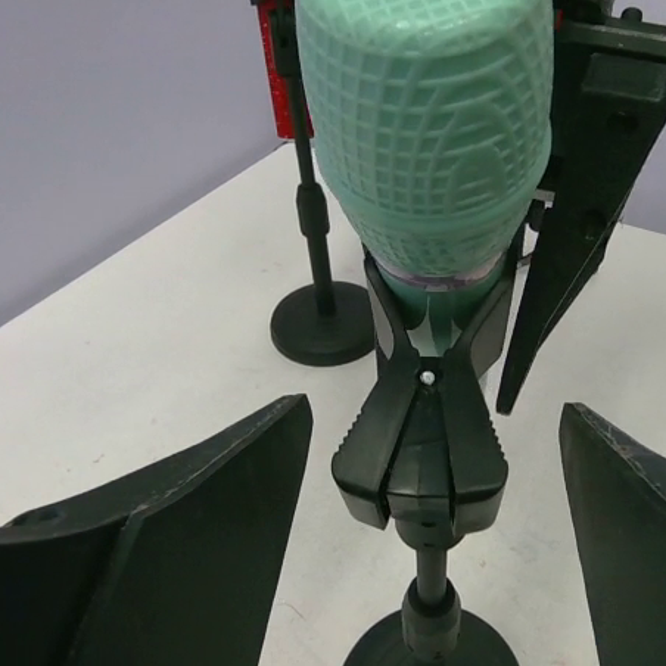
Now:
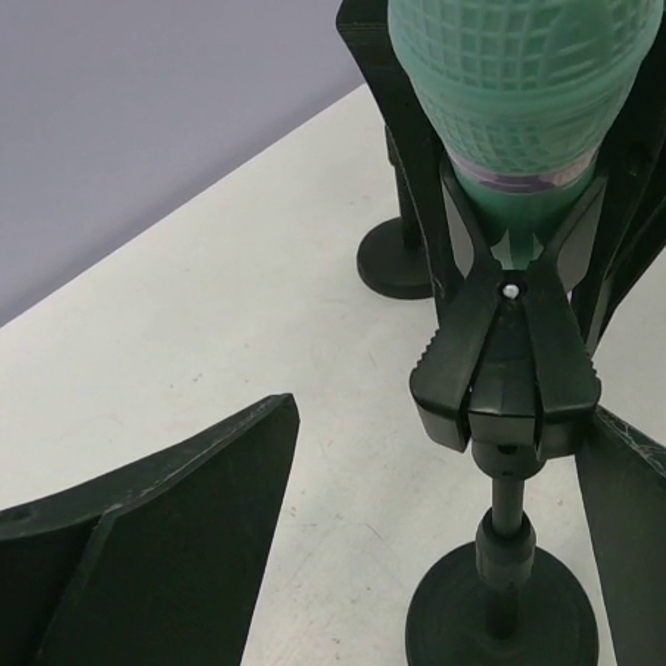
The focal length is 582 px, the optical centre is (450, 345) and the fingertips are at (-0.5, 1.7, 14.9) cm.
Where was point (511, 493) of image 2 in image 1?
[434, 563]
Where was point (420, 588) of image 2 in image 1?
out of view
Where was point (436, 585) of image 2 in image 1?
[363, 661]
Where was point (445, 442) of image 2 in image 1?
[366, 520]
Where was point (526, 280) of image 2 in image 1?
[442, 367]
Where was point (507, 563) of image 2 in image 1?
[433, 633]
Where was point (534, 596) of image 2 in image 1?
[461, 663]
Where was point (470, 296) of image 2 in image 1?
[390, 383]
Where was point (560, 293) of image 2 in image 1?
[472, 380]
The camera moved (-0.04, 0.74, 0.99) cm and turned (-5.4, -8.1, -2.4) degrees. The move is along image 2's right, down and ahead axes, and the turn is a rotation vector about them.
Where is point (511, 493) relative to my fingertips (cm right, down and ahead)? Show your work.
In image 1: (434, 563)
Lens distortion: small, but the point shifts too little to triangulate reliably
Estimated depth ≈ 19.7 cm
Right of the camera = (x - centre x) * depth / focal length = (511 - 450) * 19.7 / 582 = 2.1 cm
Down from the camera = (y - centre y) * depth / focal length = (493 - 345) * 19.7 / 582 = 5.0 cm
Offset = (right, down, depth) - fingertips = (2.1, 5.0, 19.7) - (-0.5, 1.7, 14.9) = (2.6, 3.3, 4.8) cm
Between the fingers? no
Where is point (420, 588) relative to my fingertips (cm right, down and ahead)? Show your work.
In image 1: out of view, so can't triangulate
Estimated depth ≈ 34.6 cm
Right of the camera ≈ -1.8 cm
Down from the camera ≈ 14.6 cm
Offset = (right, down, depth) - fingertips = (-1.8, 14.6, 34.6) - (-0.5, 1.7, 14.9) = (-1.3, 12.9, 19.7) cm
Between the fingers? no
